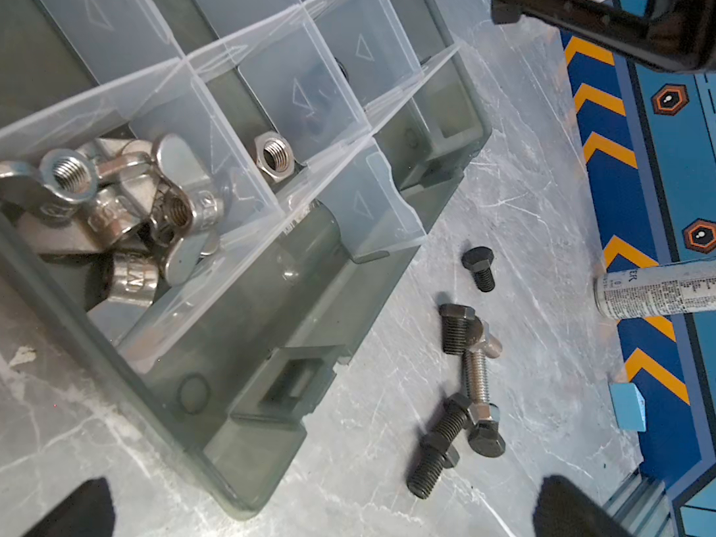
Q1. In a 180-degree rotated copy of this photo, is the gripper to the left of the black screw @ (458, 314)?
A1. no

Q2. Scanning the camera image from right to left, does the black screw @ (458, 314) show up earlier than the gripper?
A2. yes

Q3. Does the organiser @ (120, 2) come after or before the image centre in a right-to-left scan?
A3. after

